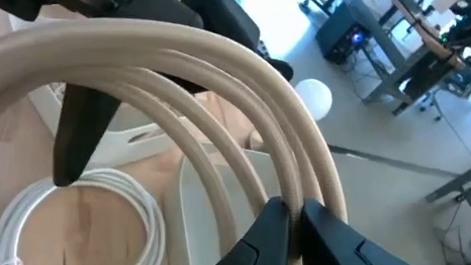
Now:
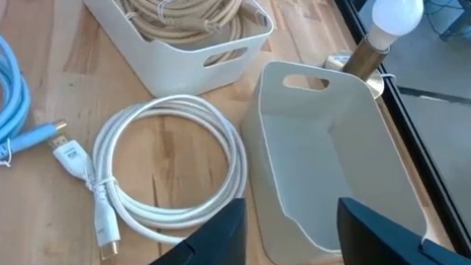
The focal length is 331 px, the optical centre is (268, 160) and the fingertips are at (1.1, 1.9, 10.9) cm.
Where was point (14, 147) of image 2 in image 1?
out of view
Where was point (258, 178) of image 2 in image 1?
[175, 251]
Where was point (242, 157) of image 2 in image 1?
[160, 230]
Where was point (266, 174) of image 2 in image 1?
[182, 250]
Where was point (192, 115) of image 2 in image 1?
[112, 187]
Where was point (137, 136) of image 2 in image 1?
[51, 208]
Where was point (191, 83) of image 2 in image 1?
[114, 157]
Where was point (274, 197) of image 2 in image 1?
out of view
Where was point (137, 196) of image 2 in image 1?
out of view
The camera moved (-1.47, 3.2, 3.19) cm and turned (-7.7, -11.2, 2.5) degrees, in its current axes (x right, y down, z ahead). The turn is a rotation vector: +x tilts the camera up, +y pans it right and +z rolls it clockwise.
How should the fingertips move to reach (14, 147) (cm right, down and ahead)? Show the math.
Match in image 1: out of view, so can't triangulate
Estimated depth: about 25.0 cm
Right of the camera: about -19.5 cm
Down from the camera: about -1.0 cm
Offset = (right, down, depth) - fingertips = (-19.5, -1.0, 25.0) - (1.1, 1.9, 10.9) = (-20.6, -2.9, 14.1) cm
Would the fingertips close on that exact spot? no
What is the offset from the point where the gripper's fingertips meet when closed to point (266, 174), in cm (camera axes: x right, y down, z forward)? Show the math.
Match in image 1: (182, 250)
Lens distortion: small
Without the rotation = (182, 250) rotated by (7.7, 11.2, -2.5) degrees = (253, 204)
Shift in y = 204 - 174 = 30 px
Pixels from centre = 204 - 160 = 44 px
Depth = (focal length * move down - pixels from centre * move ahead) / shift = (331 * 3.2 - 44 * 3.19) / 30 = (1059.2 - 140.36) / 30 = 918.84 / 30 = 30.6 cm
Right of the camera = (x - centre x) * depth / focal length = (266 - 268) * 30.6 / 331 = -0.2 cm
Down from the camera = (y - centre y) * depth / focal length = (174 - 160) * 30.6 / 331 = 1.3 cm
Offset = (right, down, depth) - fingertips = (-0.2, 1.3, 30.6) - (1.1, 1.9, 10.9) = (-1.3, -0.6, 19.7) cm
Would the fingertips close on that exact spot? no
